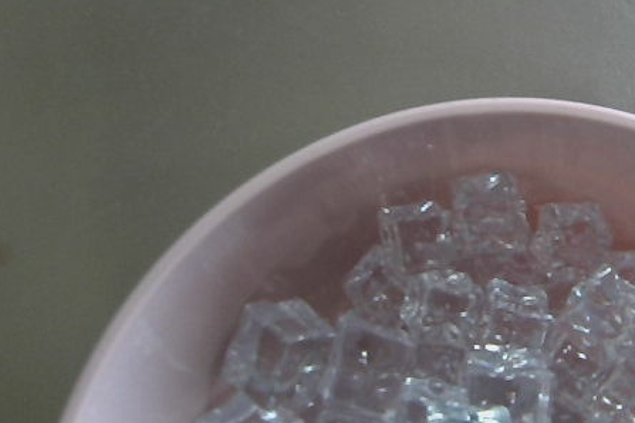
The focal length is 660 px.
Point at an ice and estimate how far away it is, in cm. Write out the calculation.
Pixel: (276, 356)
Edge pixels: (235, 338), (324, 366)
Apparent span = sqrt((324 - 235)**2 + (366 - 338)**2) = 93 px
Actual span ~ 2.7 cm
Distance = focal length * actual span / apparent span = 660 * 2.7 / 93 = 19.2 cm
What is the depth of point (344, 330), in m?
0.194
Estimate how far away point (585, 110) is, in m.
0.149
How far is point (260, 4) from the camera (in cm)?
25.0
